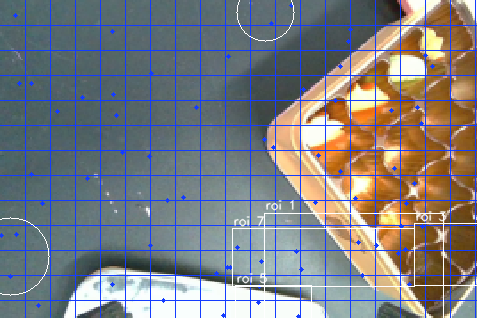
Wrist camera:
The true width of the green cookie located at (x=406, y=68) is 18 mm.
